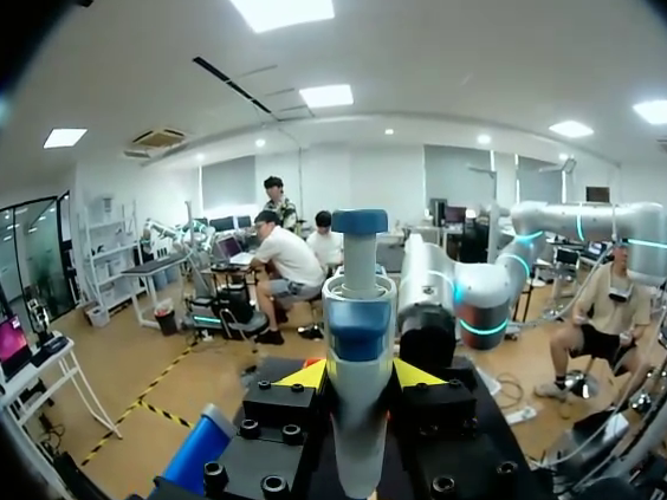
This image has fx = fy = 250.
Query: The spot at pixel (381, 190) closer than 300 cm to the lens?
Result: no
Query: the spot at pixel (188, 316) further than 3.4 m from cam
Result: no
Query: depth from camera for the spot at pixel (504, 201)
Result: I'd say 489.2 cm.
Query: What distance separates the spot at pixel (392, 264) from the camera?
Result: I'd say 197.0 cm.
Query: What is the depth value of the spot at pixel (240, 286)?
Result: Approximately 297.1 cm.
